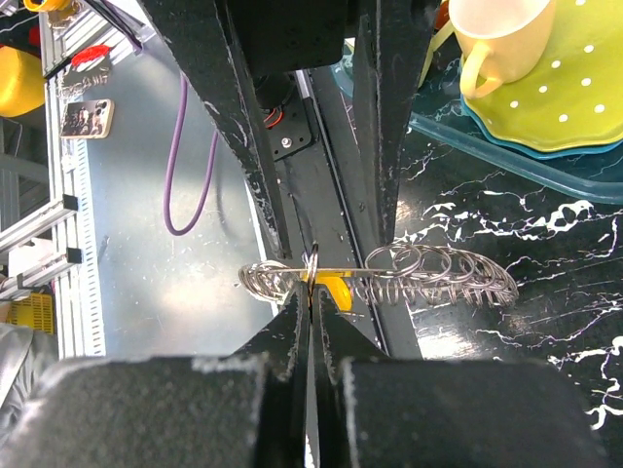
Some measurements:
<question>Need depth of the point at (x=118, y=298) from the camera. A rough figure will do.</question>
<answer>64 cm.</answer>
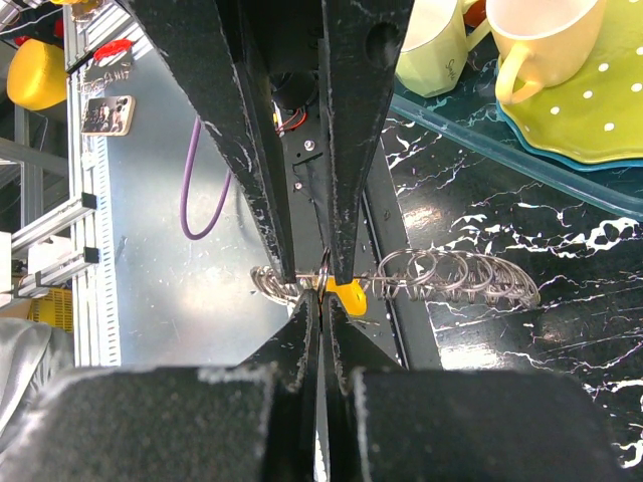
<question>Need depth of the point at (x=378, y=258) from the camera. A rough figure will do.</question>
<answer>46 cm.</answer>
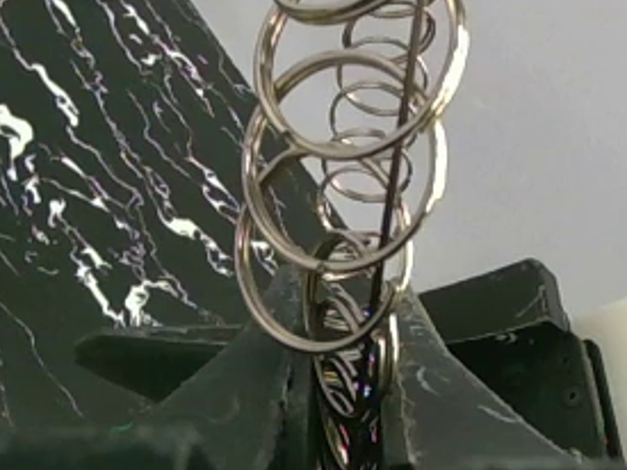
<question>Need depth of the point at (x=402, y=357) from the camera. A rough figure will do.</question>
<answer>10 cm.</answer>
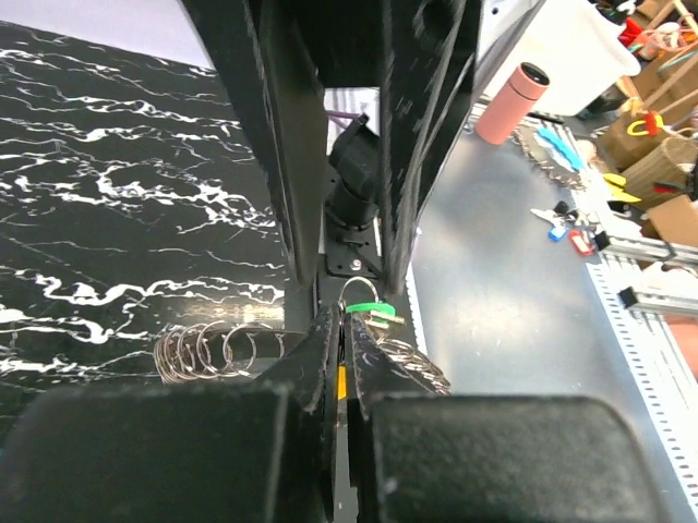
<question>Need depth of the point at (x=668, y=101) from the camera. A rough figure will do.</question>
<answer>290 cm.</answer>
